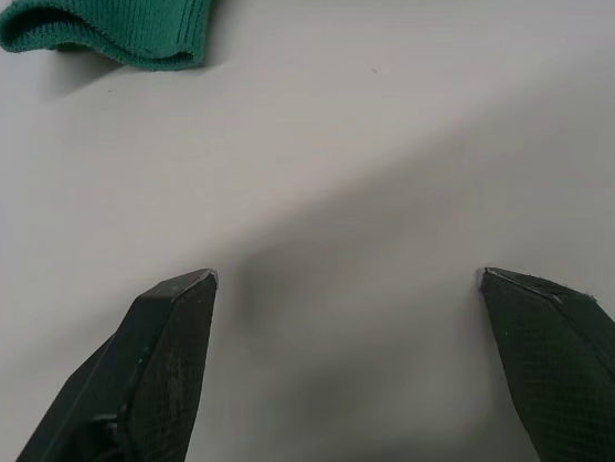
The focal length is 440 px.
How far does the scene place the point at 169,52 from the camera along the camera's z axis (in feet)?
0.480

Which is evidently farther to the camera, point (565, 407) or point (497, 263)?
point (497, 263)

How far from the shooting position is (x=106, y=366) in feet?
0.203

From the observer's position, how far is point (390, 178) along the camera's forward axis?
4.66 inches

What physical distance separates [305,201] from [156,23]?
3.18 inches

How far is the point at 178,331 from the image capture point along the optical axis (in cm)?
7.4

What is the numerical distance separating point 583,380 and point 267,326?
0.068 meters

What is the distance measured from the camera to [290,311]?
0.110m

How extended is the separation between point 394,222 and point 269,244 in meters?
0.034

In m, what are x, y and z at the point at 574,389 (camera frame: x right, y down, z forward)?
(0.042, 0.025, 0.066)

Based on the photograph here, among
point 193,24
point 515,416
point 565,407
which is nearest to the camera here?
point 565,407

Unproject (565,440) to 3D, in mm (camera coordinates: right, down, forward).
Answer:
(42, 34, 68)

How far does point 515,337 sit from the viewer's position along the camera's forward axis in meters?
0.084

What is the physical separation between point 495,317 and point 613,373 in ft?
0.114

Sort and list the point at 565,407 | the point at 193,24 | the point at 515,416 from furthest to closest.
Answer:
1. the point at 193,24
2. the point at 515,416
3. the point at 565,407

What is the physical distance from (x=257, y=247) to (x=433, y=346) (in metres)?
0.051

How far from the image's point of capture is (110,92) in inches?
6.00

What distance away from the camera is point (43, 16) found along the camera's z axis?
0.478 ft

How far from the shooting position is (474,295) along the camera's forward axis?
106 mm

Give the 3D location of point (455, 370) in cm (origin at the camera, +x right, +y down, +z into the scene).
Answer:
(3.4, 3.2, 10.0)

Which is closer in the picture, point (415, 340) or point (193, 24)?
point (415, 340)

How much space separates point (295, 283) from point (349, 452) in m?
0.042
